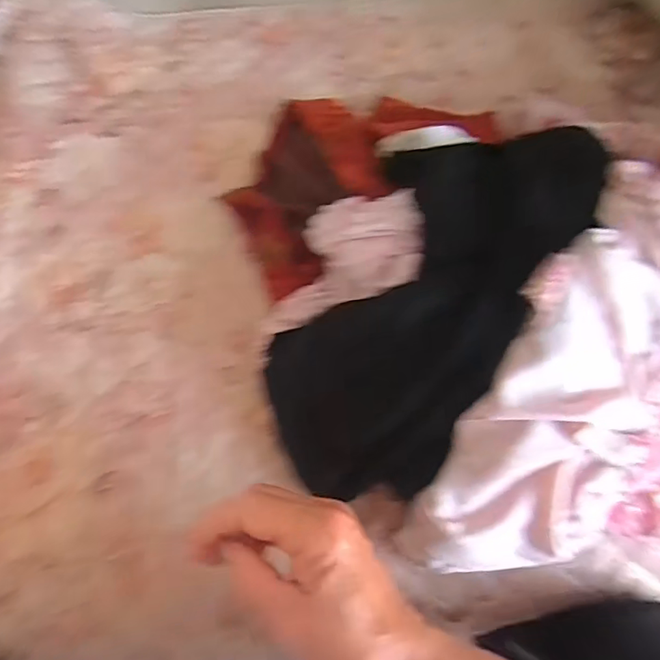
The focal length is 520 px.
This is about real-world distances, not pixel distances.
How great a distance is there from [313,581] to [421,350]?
0.166 metres

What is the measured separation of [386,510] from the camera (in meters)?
0.366

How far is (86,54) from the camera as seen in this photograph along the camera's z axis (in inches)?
23.94

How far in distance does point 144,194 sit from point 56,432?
0.787 ft

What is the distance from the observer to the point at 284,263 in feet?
1.462

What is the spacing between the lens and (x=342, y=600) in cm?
23.1

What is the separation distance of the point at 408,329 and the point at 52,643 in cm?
32.6

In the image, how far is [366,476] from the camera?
352 mm

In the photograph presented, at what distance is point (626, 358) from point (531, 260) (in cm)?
9.4

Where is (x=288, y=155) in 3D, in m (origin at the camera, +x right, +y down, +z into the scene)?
(-0.042, -0.173, 0.516)

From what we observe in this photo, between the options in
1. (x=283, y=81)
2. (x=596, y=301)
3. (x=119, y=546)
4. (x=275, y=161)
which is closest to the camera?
(x=596, y=301)

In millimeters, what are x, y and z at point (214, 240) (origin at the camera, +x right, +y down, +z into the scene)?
(-106, -82, 475)

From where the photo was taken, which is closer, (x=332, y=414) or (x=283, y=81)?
(x=332, y=414)

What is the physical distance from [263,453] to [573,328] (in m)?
0.231

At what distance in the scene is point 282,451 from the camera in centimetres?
38.3

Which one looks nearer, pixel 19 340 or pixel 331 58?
pixel 19 340

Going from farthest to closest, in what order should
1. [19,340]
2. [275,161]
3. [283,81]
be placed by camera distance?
1. [283,81]
2. [275,161]
3. [19,340]

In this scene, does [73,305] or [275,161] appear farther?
[275,161]

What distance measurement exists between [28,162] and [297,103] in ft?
0.914

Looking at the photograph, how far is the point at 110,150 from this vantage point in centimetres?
53.6

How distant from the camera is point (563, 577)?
1.246 feet

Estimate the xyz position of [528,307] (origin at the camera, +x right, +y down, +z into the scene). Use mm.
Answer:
(122, -14, 319)

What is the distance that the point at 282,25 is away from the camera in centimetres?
62.1
